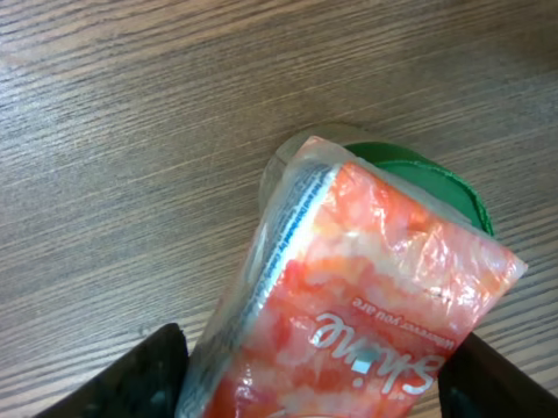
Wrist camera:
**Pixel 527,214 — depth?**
Roughly 7.6 inches.

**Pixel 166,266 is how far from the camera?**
Somewhere near 7.4 inches.

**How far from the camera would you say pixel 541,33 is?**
It's 6.5 inches away.

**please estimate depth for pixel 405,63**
It's 6.5 inches away.

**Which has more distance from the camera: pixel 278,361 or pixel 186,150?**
My answer is pixel 186,150.

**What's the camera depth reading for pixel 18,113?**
Estimated at 6.4 inches.

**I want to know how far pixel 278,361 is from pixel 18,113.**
Roughly 6.1 inches in a straight line.

